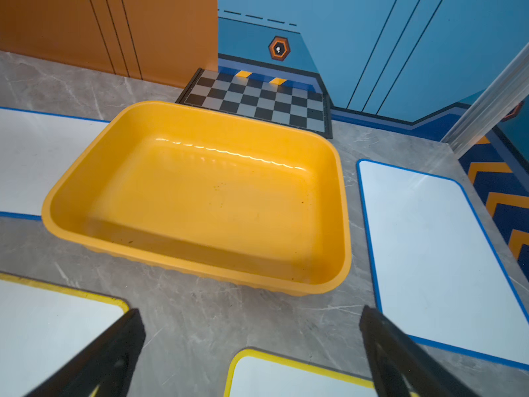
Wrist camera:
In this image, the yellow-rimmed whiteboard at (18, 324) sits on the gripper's left.
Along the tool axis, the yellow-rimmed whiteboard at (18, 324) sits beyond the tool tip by 3.6 in.
